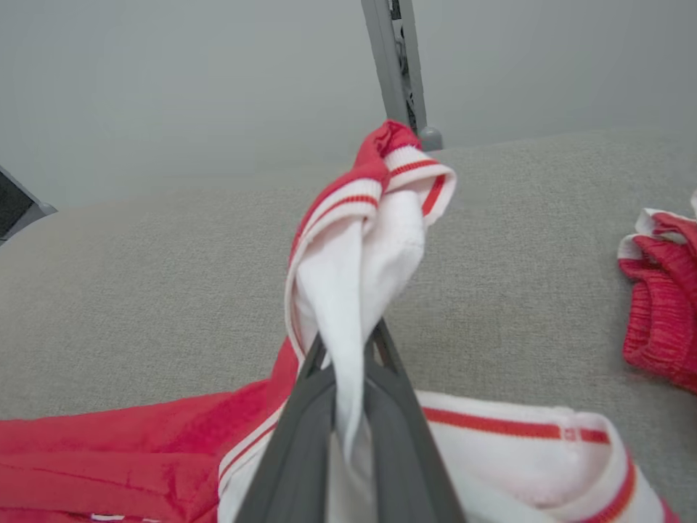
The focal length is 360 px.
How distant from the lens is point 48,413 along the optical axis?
0.843 ft

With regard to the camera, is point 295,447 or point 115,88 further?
point 115,88

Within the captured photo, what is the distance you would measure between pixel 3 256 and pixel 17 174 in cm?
54.8

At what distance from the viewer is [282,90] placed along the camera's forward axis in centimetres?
63.0

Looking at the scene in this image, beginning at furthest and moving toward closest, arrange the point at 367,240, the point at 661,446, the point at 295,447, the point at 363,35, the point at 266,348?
the point at 363,35
the point at 266,348
the point at 661,446
the point at 367,240
the point at 295,447

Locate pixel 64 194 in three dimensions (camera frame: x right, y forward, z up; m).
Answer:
(-0.738, 0.925, 0.174)

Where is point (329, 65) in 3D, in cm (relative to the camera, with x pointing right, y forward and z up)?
(-3.1, 58.8, 30.9)

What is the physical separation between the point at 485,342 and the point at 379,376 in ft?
0.480

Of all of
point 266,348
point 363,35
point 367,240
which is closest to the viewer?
point 367,240

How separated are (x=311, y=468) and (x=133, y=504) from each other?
0.193 metres

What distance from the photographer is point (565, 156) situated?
0.310m

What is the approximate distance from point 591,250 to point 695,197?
0.061 meters

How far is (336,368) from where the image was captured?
0.077 m

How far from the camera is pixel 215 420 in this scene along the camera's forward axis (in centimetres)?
20.2

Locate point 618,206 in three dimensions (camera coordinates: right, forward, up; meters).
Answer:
(0.187, 0.248, 0.038)

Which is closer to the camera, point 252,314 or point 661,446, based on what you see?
point 661,446

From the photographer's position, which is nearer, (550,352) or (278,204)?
(550,352)

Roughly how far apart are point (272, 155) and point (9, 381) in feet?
1.820

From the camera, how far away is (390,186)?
0.106m

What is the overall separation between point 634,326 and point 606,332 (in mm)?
20

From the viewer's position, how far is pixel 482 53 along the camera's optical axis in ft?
1.778

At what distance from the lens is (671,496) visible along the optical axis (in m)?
0.137

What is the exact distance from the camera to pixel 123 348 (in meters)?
0.279
